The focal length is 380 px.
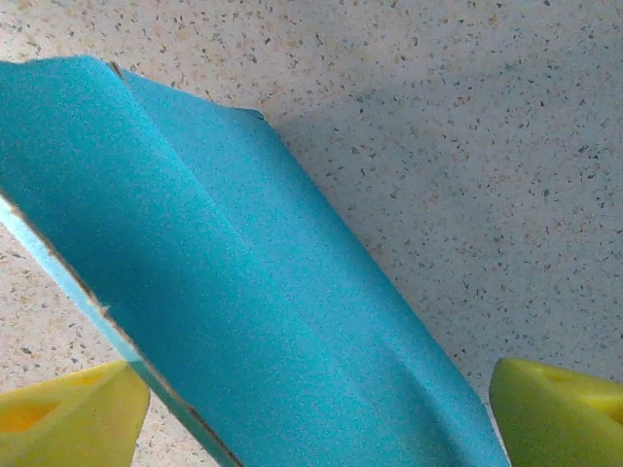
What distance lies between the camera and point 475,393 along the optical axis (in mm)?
218

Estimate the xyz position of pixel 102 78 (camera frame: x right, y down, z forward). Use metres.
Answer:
(-0.035, -0.026, 0.063)

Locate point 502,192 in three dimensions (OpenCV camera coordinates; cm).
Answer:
(10.5, -2.5, 21.0)

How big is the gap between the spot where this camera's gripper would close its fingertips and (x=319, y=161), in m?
0.13

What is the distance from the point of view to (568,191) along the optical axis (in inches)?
8.38

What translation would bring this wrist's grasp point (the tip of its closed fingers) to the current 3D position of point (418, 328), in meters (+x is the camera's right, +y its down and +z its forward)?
(0.053, 0.012, 0.102)

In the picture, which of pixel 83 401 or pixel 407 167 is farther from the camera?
pixel 407 167

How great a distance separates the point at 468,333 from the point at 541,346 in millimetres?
46

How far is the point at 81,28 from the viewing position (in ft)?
0.61

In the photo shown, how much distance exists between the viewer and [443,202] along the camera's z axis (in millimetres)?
208

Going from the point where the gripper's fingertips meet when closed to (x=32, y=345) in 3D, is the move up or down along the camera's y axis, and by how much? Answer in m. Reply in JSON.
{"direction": "down", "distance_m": 0.023}

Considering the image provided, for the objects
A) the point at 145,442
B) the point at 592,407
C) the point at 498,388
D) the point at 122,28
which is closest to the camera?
the point at 592,407

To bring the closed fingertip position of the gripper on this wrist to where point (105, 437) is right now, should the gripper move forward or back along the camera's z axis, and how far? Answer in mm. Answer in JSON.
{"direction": "back", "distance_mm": 18}

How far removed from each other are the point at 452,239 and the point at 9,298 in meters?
0.24

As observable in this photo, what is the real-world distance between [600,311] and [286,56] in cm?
22.9

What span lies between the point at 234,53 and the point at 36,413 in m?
0.18

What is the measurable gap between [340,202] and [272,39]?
9.1 centimetres

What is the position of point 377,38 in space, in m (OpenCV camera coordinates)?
(0.034, -0.104, 0.198)

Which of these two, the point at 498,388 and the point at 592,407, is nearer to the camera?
the point at 592,407

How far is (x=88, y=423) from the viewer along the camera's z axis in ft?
0.23

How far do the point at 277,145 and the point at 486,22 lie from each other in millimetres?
131

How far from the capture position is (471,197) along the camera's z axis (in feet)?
0.69

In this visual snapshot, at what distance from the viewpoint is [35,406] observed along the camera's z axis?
0.07m

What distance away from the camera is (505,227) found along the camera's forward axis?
0.21m

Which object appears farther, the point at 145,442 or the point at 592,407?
the point at 145,442

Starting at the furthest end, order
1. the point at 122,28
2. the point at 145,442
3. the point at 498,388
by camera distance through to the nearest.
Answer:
the point at 145,442 > the point at 122,28 > the point at 498,388

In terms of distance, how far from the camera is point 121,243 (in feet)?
0.20
